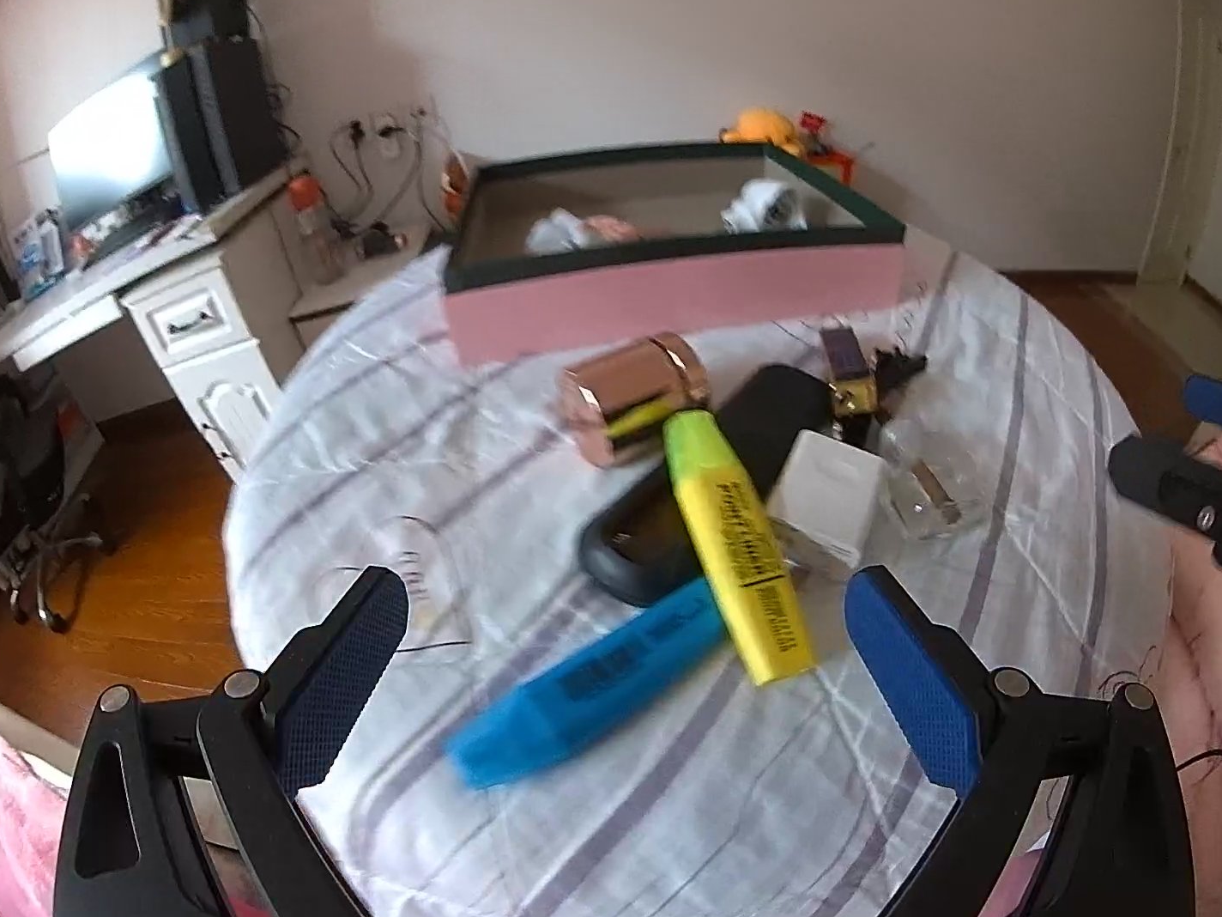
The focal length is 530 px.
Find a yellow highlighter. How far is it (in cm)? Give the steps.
Pixel: (722, 510)
Opposite edges: (699, 558), (770, 531)
Size in the image = √((770 - 699)² + (558 - 531)²) = 76 px
Physical size ≈ 2.5 cm
Depth = focal length × physical size / size in the image = 530 × 2.5 / 76 = 17.4 cm
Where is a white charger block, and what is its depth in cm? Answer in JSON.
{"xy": [822, 502], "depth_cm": 17.9}
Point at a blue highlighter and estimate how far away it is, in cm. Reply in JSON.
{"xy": [555, 715], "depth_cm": 13.3}
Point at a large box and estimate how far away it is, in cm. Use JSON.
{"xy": [688, 273], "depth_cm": 27.7}
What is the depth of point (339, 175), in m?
1.141
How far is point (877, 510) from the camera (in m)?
0.192
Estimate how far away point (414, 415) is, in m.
0.257
